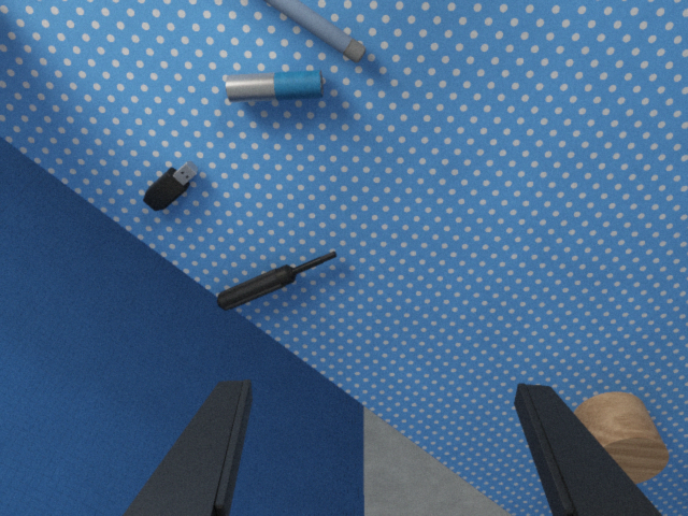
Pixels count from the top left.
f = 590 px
Identify the one closer to the camera: the battery near (274, 86) or the cylinder near (626, 433). Reply in plain English.
Answer: It's the battery.
Work out how far the battery near (274, 86) is from the plug near (170, 186). Reply in plain English.
Answer: My estimate is 3.5 inches.
Please identify which of the plug near (170, 186) and pixel (26, 324) is nearest the camera. Reply in plain English.
Answer: The plug near (170, 186) is closer.
Let me check the distance from the cylinder near (626, 433) to the screwdriver near (266, 283). Reply in plain English.
Answer: It comes to 10.8 inches.
Can you tell if the pen near (320, 28) is more than 19 inches away from the camera?
Answer: no
Is the camera more than 9 inches away from the screwdriver near (266, 283)?
Answer: yes
what depth is pixel (226, 224) at
Reply in plain English.
Answer: The camera is 14.6 inches from pixel (226, 224).
